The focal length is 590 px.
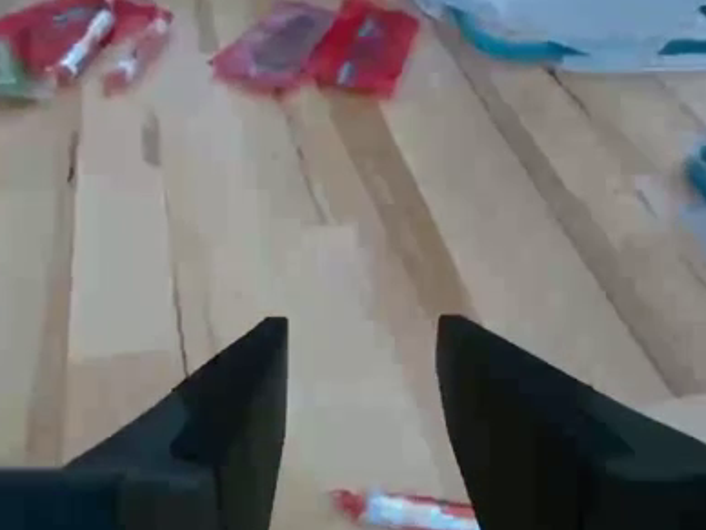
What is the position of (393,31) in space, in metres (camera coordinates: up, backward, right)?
(0.169, -0.425, 0.029)

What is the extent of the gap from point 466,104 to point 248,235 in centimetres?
17.9

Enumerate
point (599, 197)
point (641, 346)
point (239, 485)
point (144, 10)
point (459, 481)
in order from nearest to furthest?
point (239, 485) → point (459, 481) → point (641, 346) → point (599, 197) → point (144, 10)

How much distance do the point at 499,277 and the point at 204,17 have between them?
11.10 inches

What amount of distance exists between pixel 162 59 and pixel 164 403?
352mm

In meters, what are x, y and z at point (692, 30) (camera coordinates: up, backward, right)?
(0.179, -0.458, 0.258)

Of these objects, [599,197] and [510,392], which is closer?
[510,392]

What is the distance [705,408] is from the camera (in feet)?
0.847

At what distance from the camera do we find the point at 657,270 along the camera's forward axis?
1.006 feet

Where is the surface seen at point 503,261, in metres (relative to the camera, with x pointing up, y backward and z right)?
(0.002, -0.297, 0.073)

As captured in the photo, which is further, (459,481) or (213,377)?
(459,481)

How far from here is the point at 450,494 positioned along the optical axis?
22.0cm

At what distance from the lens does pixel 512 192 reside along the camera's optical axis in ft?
1.089

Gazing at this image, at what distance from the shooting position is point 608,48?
41.9 cm

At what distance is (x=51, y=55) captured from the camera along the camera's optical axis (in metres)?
0.351

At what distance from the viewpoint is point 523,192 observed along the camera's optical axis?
0.333m

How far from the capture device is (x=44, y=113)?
0.323 m

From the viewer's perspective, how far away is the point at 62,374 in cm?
22.7

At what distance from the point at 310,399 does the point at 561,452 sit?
6.94 inches

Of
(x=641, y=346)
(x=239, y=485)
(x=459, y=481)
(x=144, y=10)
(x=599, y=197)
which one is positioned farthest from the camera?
(x=144, y=10)

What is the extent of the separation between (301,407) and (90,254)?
121 mm

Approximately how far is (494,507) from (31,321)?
0.714 ft

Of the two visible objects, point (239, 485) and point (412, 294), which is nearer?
point (239, 485)
